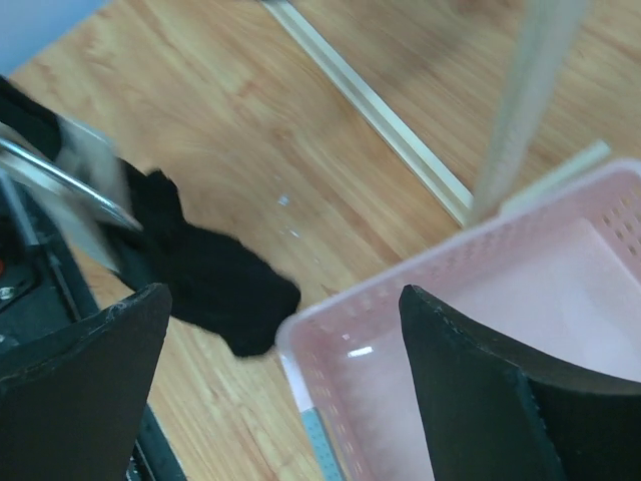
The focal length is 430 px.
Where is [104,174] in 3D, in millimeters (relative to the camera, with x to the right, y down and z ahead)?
(-69, -21, 134)

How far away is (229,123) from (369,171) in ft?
0.601

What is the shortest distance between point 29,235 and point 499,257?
519 millimetres

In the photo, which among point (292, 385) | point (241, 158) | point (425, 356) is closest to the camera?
point (425, 356)

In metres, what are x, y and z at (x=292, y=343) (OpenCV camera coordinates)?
(-0.021, 0.076, 0.319)

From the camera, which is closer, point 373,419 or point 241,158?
point 373,419

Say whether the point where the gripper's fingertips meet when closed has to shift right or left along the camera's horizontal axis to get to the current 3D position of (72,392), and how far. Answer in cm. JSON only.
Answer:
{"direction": "left", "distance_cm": 3.7}

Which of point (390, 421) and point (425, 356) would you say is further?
point (390, 421)

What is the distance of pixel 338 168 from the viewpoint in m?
0.457

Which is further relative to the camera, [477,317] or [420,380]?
[477,317]

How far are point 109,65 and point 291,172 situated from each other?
0.343m

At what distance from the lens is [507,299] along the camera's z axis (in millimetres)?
374

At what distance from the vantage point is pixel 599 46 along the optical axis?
1.476 feet

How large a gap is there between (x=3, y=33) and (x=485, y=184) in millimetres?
729

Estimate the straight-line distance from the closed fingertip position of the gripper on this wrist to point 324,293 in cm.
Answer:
26.3

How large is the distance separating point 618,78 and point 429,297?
43.9 centimetres

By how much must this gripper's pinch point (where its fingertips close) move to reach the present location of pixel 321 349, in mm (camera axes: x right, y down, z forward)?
(13, 78, 234)

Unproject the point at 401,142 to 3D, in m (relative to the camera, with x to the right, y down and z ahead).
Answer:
(0.076, -0.093, 0.414)

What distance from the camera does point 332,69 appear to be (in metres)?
0.473

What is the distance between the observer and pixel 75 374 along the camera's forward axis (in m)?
0.085

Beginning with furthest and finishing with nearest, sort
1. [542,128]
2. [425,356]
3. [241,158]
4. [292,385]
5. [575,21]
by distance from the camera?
[241,158] → [542,128] → [292,385] → [575,21] → [425,356]

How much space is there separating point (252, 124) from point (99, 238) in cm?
38.8

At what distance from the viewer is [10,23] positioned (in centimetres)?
61.8

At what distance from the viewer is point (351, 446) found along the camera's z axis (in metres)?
0.339

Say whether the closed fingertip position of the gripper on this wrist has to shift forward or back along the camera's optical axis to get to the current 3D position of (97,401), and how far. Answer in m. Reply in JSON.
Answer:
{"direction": "back", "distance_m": 0.054}

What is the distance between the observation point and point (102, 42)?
61.3 centimetres

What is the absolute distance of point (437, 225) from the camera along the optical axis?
412 millimetres
